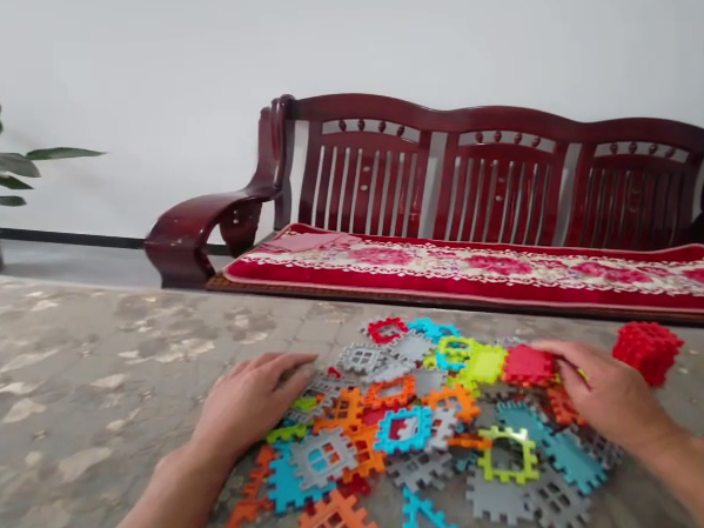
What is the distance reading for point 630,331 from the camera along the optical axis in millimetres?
451

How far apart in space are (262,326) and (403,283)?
422 mm

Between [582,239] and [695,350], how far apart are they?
2.820 ft

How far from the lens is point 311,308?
0.641 m

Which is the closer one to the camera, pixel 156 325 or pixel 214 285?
pixel 156 325

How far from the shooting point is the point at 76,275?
6.579 feet

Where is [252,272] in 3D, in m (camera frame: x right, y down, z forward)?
(-0.241, 0.023, 1.002)

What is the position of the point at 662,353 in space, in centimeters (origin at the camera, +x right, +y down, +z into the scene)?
(38.2, 15.1, 42.8)

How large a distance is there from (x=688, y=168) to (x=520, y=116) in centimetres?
70.4

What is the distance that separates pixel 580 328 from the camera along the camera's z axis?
0.569 metres

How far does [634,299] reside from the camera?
0.876 metres

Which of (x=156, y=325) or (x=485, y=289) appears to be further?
(x=485, y=289)

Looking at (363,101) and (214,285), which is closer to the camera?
(214,285)

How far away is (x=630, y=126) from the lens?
1.085m

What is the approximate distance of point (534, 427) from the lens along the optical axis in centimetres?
39.6

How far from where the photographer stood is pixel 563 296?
88.8 centimetres

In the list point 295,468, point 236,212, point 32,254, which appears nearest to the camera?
point 295,468

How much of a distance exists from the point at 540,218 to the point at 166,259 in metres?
1.170

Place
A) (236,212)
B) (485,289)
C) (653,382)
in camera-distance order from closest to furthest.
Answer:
(653,382) < (485,289) < (236,212)

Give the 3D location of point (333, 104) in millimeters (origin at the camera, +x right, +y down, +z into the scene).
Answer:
(-73, -746, 1243)

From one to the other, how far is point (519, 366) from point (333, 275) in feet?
2.048

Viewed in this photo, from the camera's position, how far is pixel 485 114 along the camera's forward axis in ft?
3.816

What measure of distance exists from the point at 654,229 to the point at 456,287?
954 mm
